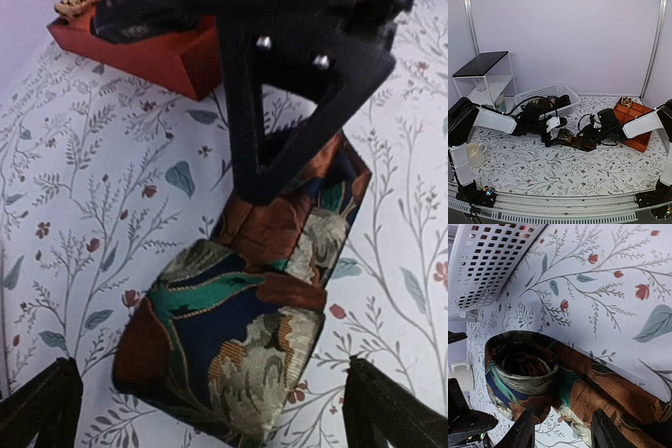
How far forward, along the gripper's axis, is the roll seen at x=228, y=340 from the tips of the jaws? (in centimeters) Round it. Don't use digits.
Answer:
One centimetre.
